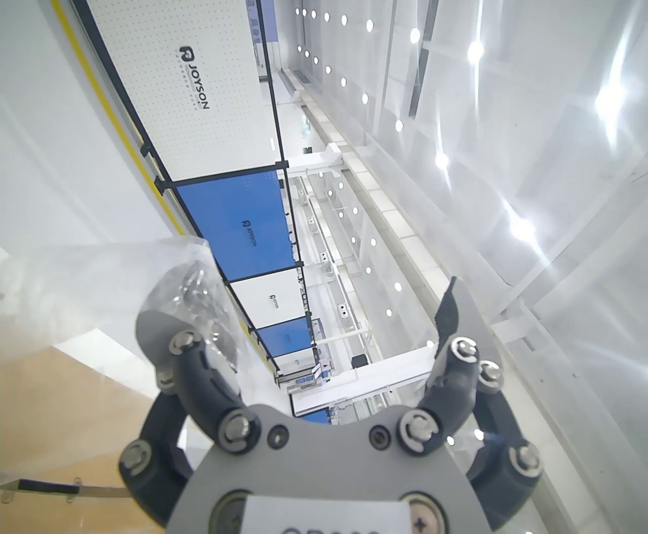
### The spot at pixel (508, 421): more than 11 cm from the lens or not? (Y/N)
N

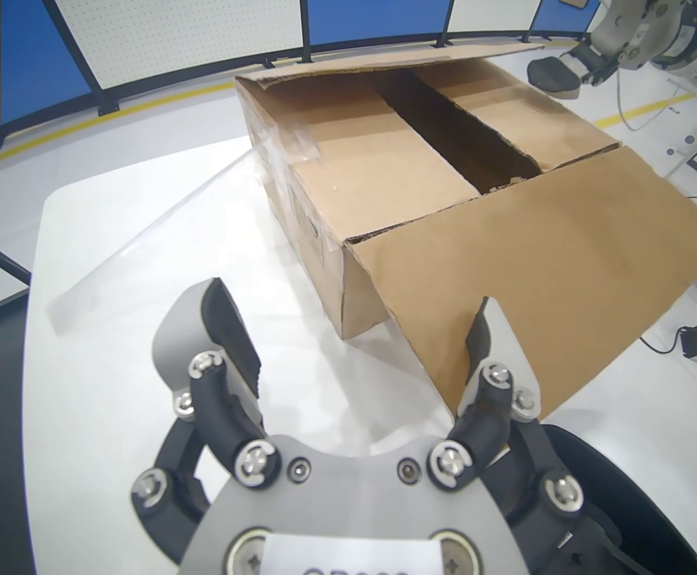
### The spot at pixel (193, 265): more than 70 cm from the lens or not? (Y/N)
N

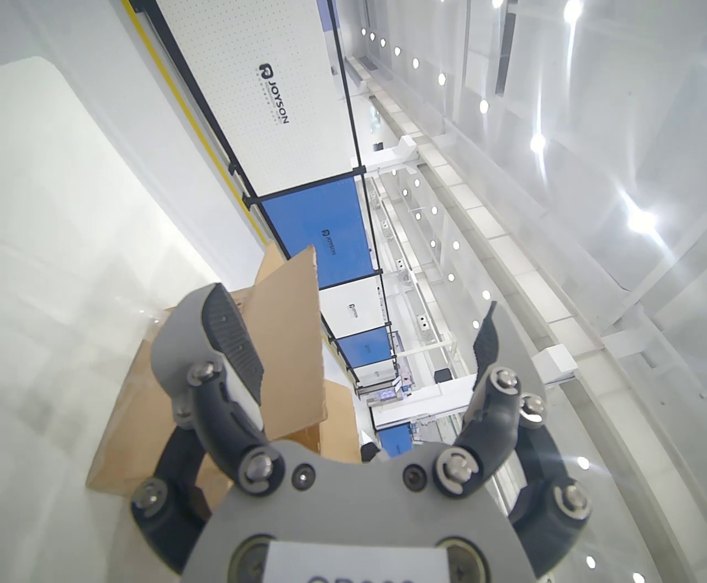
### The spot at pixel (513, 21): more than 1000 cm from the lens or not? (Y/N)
N

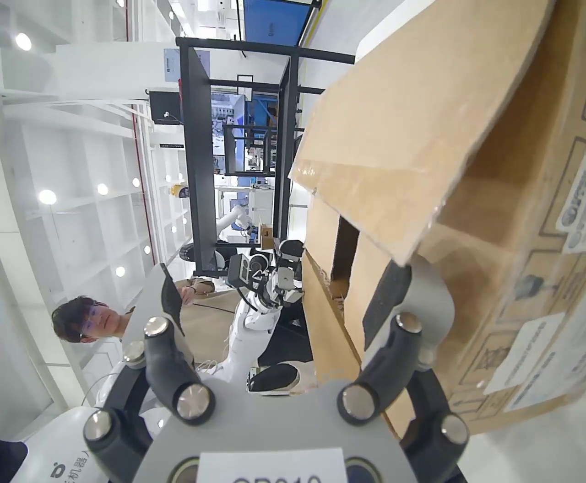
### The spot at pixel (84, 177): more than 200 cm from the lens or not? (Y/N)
Y

